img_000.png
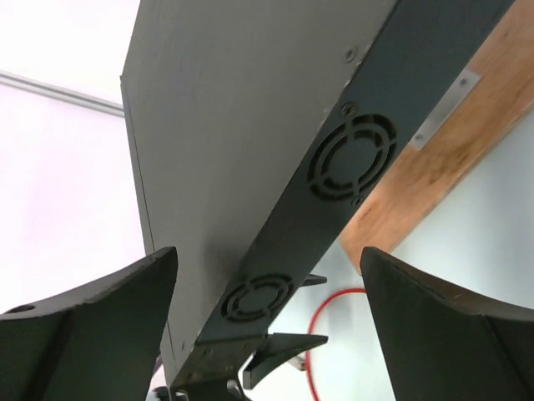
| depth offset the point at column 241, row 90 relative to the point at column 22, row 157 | -702 mm |
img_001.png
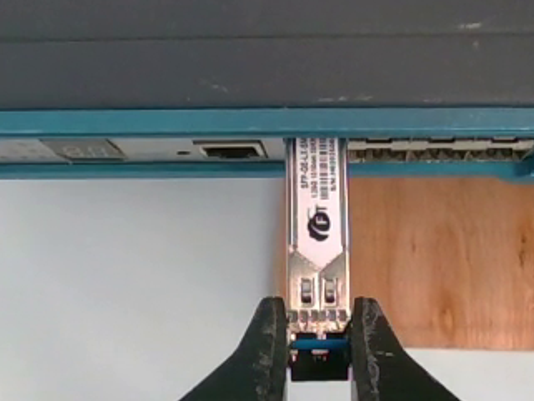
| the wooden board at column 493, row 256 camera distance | 414 mm |
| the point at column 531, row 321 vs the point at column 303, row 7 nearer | The point at column 303, row 7 |
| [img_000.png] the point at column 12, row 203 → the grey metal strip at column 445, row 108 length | 987 mm |
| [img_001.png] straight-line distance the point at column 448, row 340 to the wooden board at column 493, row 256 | 62 mm |
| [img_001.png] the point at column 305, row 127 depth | 136 mm |
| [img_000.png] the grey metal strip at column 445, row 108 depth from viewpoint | 369 mm |
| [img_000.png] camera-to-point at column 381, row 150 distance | 121 mm |
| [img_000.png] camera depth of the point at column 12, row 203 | 832 mm |
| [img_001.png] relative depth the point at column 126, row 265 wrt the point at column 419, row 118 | 331 mm |
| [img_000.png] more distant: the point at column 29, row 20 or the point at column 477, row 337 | The point at column 29, row 20 |
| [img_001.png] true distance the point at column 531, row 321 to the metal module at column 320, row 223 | 315 mm |
